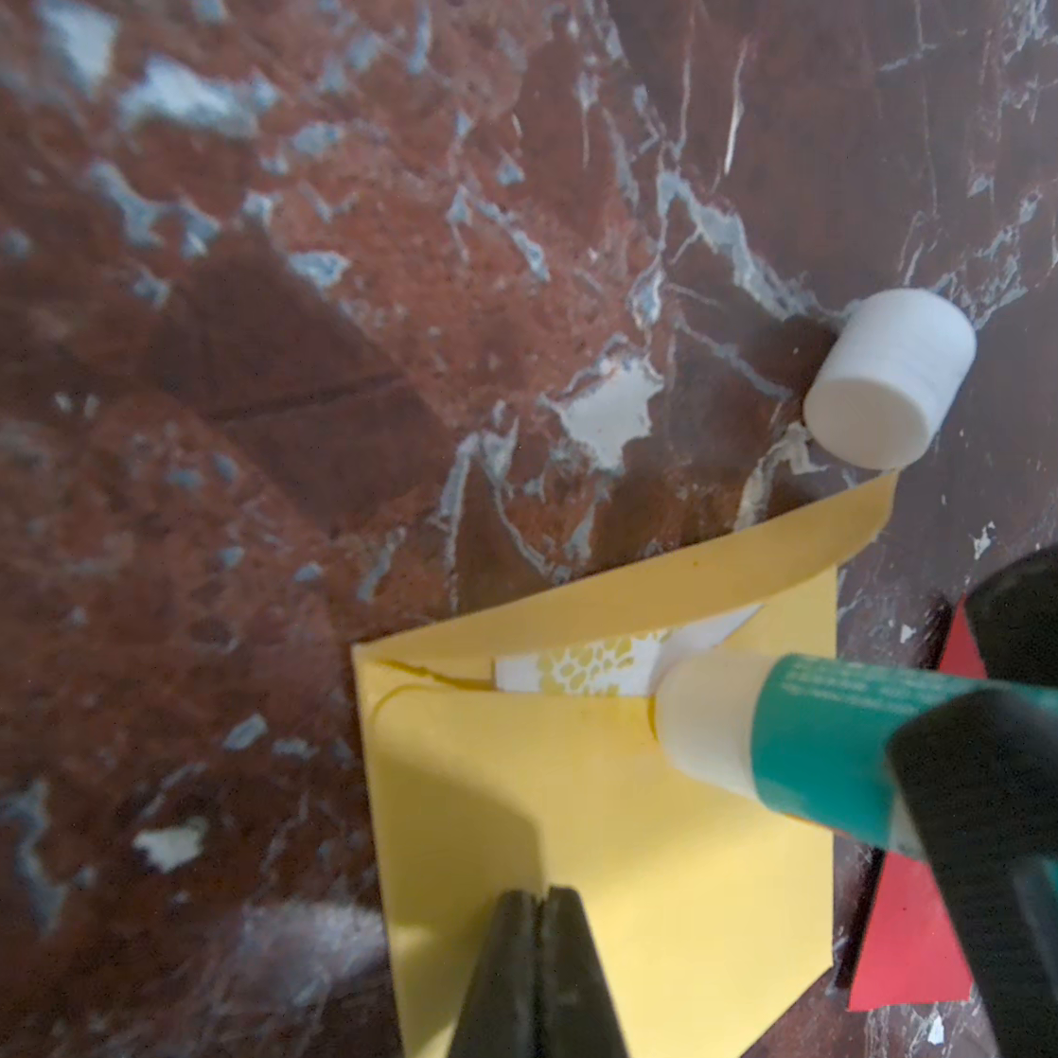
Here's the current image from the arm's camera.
The real width of the small white plastic cap near column 898, row 361 is roughly 0.9 inches.
